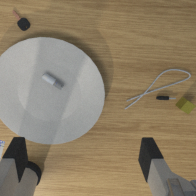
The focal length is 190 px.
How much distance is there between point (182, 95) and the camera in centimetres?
46.3

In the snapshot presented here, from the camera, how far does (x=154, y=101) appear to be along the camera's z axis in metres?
0.464

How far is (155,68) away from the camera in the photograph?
1.419 ft

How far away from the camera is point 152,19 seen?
392mm

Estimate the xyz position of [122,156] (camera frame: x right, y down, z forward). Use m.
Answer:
(0.066, 0.162, 0.520)

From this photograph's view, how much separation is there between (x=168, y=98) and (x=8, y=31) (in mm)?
386

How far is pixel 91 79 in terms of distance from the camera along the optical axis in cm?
41.5

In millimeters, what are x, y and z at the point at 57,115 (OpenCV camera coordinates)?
(-99, 44, 456)

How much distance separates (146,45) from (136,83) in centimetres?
8.7

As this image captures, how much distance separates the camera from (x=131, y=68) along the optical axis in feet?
1.404

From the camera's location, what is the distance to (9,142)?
0.479m

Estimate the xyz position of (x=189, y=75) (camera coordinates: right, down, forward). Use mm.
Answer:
(210, -51, 443)

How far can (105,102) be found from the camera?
0.456 m

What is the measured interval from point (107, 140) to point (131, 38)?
259 millimetres

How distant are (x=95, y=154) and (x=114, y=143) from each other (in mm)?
61

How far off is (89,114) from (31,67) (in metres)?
0.170

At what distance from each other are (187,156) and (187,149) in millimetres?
25

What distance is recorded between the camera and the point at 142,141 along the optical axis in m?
0.147
